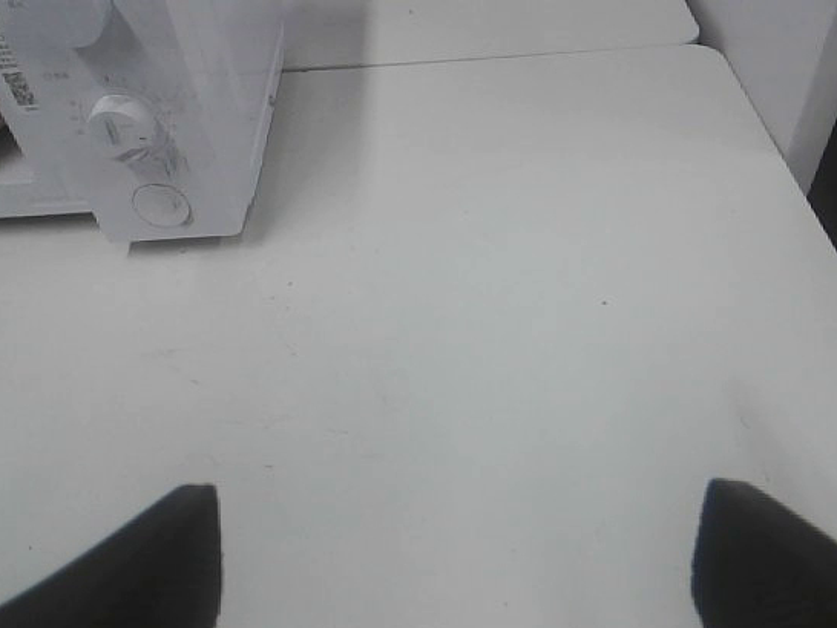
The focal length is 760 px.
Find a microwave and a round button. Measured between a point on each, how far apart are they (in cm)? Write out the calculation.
Microwave: at (132, 106), depth ≈ 44.2 cm
Round button: at (160, 206), depth ≈ 50.5 cm
Offset across the image ≈ 4.7 cm
Depth offset = 50.5 - 44.2 = 6.3 cm
Distance = sqrt(offset across the image^2 + depth offset^2) = sqrt(4.7^2 + 6.3^2) = 7.9 cm
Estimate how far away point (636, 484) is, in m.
0.406
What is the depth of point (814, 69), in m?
0.540
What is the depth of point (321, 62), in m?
0.710
